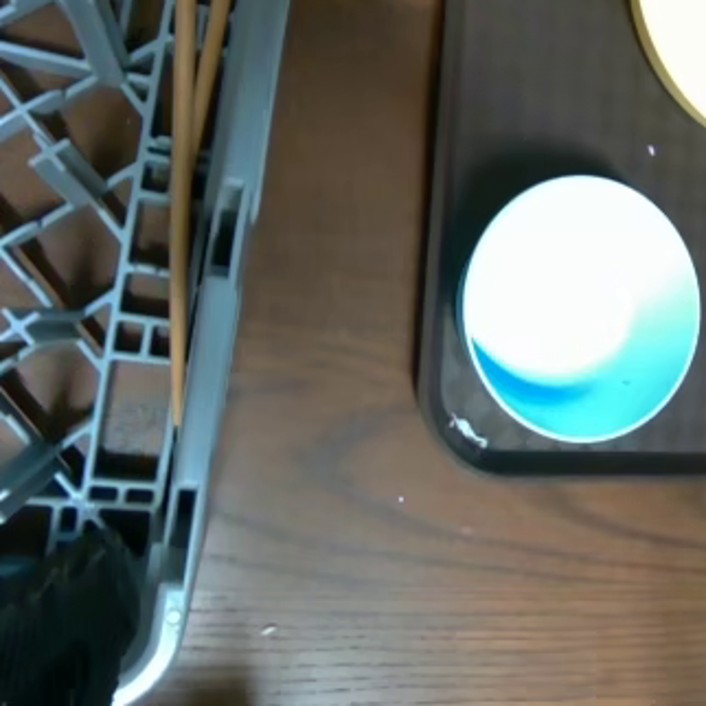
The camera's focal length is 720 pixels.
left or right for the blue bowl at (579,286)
right
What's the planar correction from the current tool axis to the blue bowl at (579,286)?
61 millimetres to the right, 77 millimetres down
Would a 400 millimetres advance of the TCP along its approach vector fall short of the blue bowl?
no
